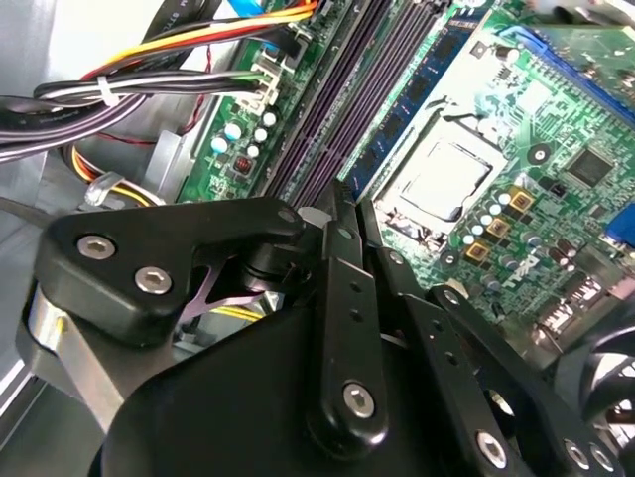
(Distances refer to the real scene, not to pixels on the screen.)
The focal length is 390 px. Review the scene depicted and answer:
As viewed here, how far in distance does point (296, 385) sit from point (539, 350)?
22.1 centimetres

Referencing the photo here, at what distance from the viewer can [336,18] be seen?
17.0 cm

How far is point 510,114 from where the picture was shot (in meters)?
0.194

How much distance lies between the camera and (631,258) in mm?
227

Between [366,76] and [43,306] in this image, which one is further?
[366,76]

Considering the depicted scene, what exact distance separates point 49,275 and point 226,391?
0.038 meters

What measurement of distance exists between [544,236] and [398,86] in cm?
12.7

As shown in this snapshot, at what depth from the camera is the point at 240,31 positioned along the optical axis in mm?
131

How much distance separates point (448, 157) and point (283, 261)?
12.8 cm

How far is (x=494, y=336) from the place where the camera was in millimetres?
109

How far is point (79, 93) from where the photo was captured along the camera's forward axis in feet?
0.429

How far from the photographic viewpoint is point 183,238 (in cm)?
8.5

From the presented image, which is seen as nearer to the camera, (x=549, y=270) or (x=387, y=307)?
(x=387, y=307)

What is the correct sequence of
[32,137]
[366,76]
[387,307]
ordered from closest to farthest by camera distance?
[387,307] < [32,137] < [366,76]

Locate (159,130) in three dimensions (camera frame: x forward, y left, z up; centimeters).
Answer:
(20.9, 8.4, 5.6)

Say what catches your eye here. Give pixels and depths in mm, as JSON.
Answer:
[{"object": "blue-green memory stick", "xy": [423, 83], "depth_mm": 158}]

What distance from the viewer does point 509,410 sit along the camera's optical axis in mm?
94

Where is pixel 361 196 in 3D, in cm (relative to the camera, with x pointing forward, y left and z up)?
(15.9, -1.8, 1.6)
